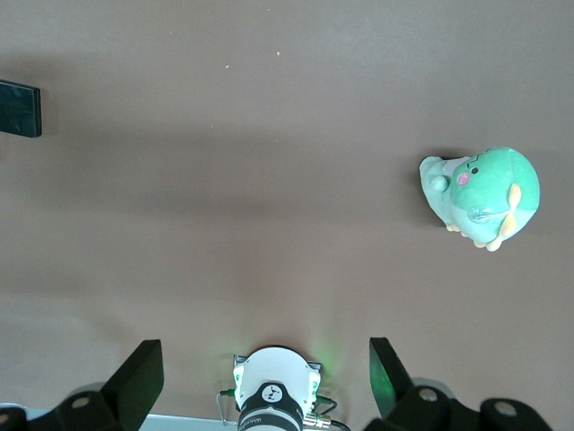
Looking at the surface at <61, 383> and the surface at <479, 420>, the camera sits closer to the surface at <479, 420>.
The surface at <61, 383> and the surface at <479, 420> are 100.3 centimeters apart.
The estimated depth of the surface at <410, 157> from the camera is 58.1 centimeters.
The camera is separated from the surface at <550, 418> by 75.5 centimeters.
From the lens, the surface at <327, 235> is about 64.2 centimeters away.
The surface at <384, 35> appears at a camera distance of 52.0 centimeters.
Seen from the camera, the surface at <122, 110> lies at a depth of 59.0 centimeters.
